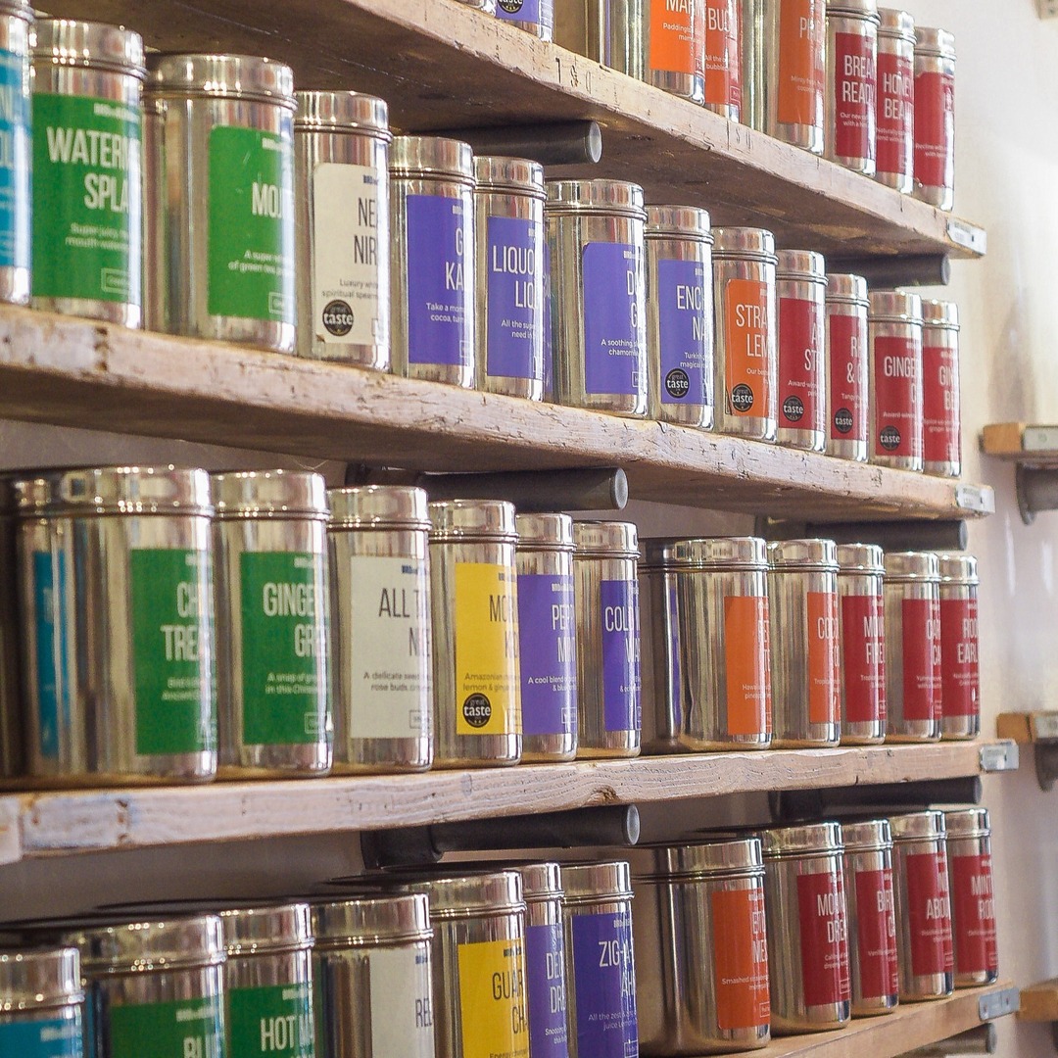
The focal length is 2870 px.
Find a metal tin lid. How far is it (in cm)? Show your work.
Pixel: (88, 45)
Edges: (30, 36), (143, 55)
Apparent size = √((143 − 30)² + (55 − 36)²) = 115 px
True size ≈ 7.5 cm
Depth = focal length × true size / apparent size = 2870 × 7.5 / 115 = 187.2 cm
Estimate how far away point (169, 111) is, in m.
1.988
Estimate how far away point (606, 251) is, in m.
2.431
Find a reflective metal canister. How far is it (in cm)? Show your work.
Pixel: (120, 625)
Edges: (114, 466), (122, 781)
Apparent size = √((122 − 114)² + (781 − 466)²) = 315 px
True size ≈ 20.7 cm
Depth = focal length × true size / apparent size = 2870 × 20.7 / 315 = 188.6 cm
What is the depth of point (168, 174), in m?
1.986
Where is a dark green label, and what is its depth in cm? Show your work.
Pixel: (86, 198)
Edges: (79, 96), (94, 300)
Apparent size = √((94 − 79)² + (300 − 96)²) = 205 px
True size ≈ 13.4 cm
Depth = focal length × true size / apparent size = 2870 × 13.4 / 205 = 187.6 cm
